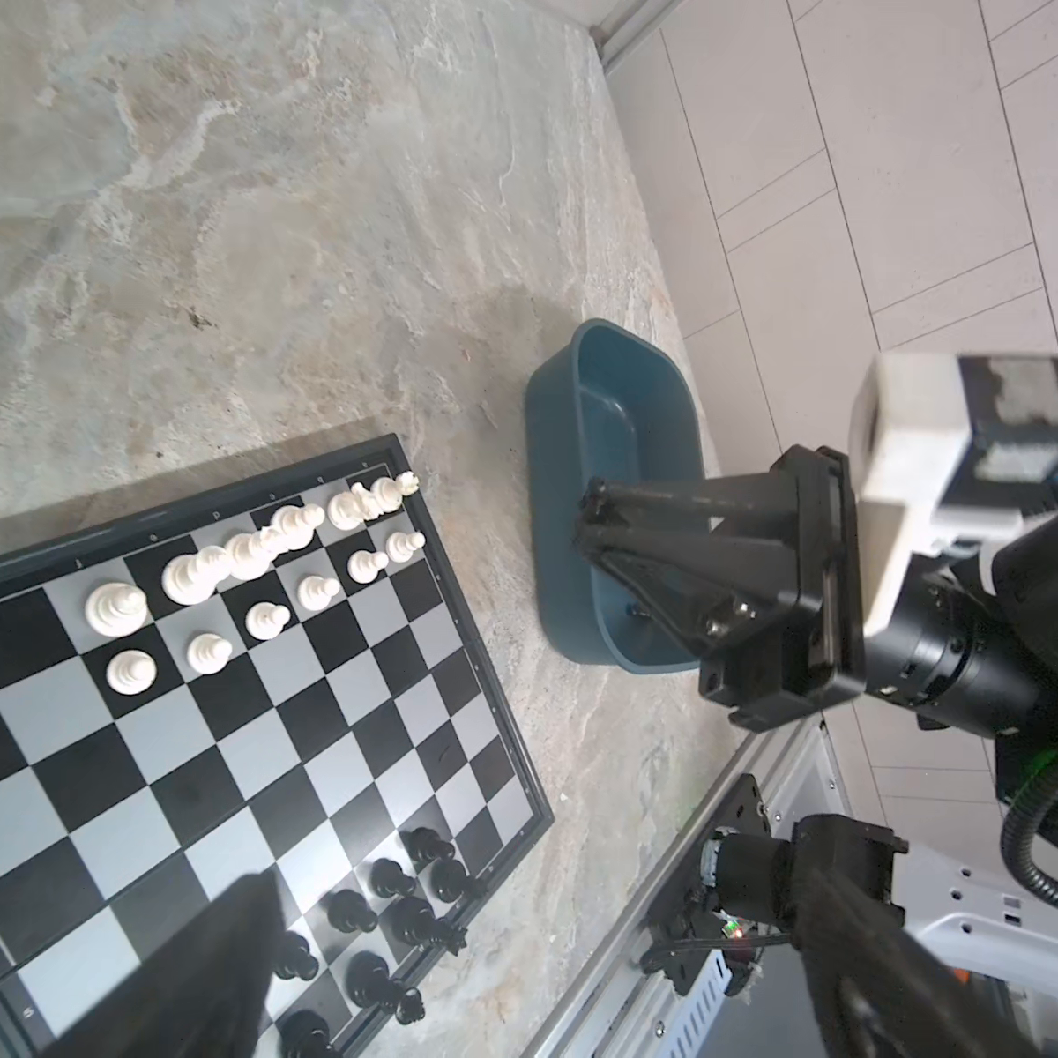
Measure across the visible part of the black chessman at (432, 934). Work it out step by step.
Actual size ≈ 4.6 cm
Opposite edges: (392, 904), (458, 953)
Size in pixels = √((458 - 392)² + (953 - 904)²) = 82 px
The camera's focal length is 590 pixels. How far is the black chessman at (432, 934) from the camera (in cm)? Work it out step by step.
Distance = focal length · actual size / size in pixels = 590 · 4.6 / 82 = 33.1 cm
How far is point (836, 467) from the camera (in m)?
0.237
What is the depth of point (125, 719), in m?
0.235
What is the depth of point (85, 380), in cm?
26.3
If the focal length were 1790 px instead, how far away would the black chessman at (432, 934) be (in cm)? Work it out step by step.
Distance = focal length · actual size / size in pixels = 1790 · 4.6 / 82 = 100.4 cm
